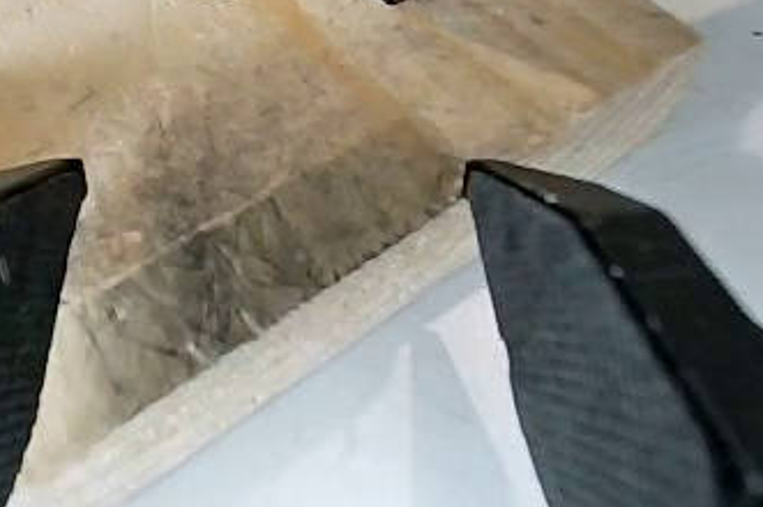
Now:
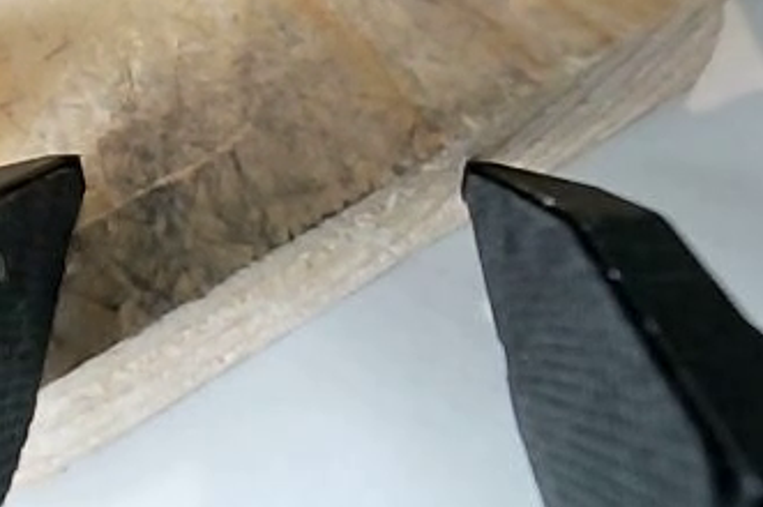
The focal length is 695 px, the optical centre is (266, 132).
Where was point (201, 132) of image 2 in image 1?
moved
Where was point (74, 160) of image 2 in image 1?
on the gripper
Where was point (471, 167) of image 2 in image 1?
on the gripper
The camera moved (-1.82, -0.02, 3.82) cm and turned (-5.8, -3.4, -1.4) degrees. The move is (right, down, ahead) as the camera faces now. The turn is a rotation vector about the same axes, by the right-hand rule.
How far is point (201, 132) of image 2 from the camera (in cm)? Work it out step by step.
Match in image 1: it moved, so can't triangulate
Depth by eye ≈ 10.3 cm
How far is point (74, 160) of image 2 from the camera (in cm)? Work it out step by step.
Match in image 1: it moves with the camera, so can't triangulate
Depth by eye ≈ 8.9 cm
